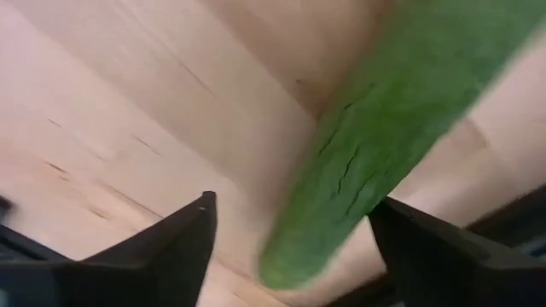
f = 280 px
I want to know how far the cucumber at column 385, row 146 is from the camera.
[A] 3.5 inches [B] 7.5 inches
[A]
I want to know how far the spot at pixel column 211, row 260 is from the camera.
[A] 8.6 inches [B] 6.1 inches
[B]
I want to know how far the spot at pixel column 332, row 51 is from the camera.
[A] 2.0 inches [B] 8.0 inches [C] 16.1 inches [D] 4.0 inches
[D]
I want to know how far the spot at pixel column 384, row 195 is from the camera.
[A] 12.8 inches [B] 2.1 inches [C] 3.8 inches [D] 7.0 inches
[C]
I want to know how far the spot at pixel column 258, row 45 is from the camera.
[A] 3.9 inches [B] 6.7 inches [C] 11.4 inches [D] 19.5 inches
[A]
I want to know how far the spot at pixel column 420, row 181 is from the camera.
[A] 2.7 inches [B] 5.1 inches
[B]
